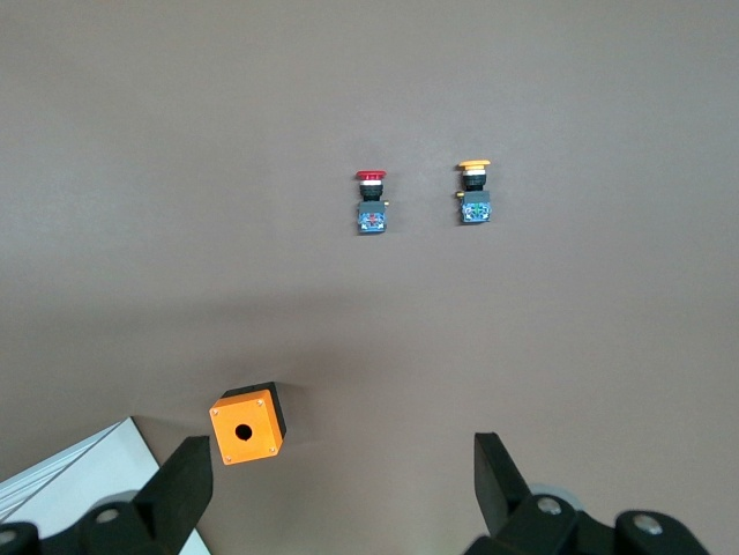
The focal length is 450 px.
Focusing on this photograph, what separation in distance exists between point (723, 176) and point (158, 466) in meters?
0.86

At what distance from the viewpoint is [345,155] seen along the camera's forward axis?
57.7 cm

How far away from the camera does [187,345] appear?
61.1 cm

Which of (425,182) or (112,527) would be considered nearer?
(112,527)

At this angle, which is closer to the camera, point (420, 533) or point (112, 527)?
point (112, 527)

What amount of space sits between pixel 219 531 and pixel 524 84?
74.5 cm

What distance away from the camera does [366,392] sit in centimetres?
61.8

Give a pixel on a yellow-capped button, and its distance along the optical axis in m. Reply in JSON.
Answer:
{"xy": [472, 194], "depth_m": 0.558}

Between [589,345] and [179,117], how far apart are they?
0.62 m

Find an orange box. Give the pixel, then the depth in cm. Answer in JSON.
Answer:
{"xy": [246, 426], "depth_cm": 56.9}

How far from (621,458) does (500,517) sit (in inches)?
24.79

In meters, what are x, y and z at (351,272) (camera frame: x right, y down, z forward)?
(-0.028, -0.009, 0.597)

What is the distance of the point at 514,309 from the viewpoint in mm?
603

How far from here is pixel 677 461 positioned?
0.63 m

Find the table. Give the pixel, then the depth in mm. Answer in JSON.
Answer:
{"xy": [343, 468], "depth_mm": 633}

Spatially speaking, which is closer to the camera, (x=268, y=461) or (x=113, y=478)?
(x=113, y=478)

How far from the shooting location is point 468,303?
0.60 meters

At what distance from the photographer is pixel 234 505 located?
0.64 metres

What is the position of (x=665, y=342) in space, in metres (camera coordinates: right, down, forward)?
(0.402, 0.087, 0.607)

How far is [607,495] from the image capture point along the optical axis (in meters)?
0.64
